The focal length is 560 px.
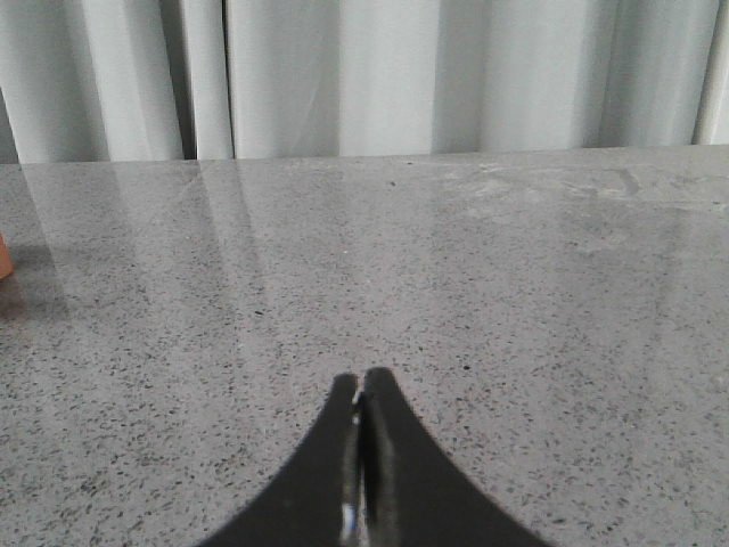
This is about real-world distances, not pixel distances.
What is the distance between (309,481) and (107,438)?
197mm

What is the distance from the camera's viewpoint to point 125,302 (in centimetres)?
34.6

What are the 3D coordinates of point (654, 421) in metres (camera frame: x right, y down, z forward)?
(0.123, 0.067, 0.236)

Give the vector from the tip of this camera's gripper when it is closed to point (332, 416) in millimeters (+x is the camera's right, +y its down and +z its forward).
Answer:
(-8, -6, -24)

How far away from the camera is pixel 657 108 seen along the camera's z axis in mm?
634

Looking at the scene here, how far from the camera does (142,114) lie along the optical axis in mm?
635

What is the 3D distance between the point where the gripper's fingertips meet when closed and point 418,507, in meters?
0.049

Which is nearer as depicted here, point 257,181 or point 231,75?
point 257,181

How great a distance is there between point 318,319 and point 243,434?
0.096 metres

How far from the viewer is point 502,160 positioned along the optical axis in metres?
0.616

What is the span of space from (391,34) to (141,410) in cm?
48.0

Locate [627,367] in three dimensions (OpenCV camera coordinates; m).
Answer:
(0.127, 0.051, 0.270)

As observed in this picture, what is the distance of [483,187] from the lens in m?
0.531

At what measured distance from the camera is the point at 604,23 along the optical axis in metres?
0.594

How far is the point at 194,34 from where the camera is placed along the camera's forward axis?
1.961ft

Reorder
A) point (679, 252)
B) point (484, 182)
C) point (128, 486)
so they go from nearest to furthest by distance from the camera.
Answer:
point (128, 486) < point (679, 252) < point (484, 182)

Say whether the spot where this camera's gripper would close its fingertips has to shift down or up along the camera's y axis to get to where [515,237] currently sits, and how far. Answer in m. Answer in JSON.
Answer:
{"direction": "up", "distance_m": 0.049}

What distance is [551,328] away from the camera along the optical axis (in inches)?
11.94

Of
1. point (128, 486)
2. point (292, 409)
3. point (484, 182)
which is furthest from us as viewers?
point (484, 182)

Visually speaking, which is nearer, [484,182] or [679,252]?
[679,252]

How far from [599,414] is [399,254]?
0.618 ft

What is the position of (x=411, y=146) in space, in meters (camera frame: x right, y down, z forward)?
(0.059, -0.132, 0.650)

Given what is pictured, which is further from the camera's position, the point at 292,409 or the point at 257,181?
the point at 257,181

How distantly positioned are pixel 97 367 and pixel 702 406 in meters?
0.283

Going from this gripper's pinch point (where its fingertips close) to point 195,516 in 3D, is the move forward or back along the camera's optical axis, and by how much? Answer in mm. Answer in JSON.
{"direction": "forward", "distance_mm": 84}

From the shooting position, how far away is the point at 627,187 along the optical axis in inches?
20.33

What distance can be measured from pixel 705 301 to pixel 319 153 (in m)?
0.446
